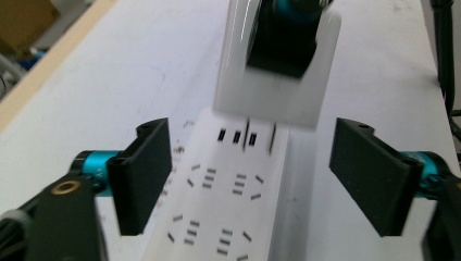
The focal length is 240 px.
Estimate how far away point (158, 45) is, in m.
0.373
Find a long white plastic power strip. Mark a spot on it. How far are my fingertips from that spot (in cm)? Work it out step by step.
Where the fingertips would meet: pixel (251, 144), depth ≈ 11.2 cm
Long white plastic power strip: pixel (215, 225), depth ≈ 16.6 cm
Ahead = object depth - fingertip depth = 16.6 - 11.2 = 5.4 cm
Right of the fingertips ≈ -2.0 cm
Down from the fingertips ≈ 6.1 cm
Straight-line distance = sqrt(ahead^2 + right^2 + down^2) = sqrt(5.4^2 + (-2.0)^2 + 6.1^2) = 8.4 cm
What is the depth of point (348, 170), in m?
0.097
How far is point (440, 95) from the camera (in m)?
0.227
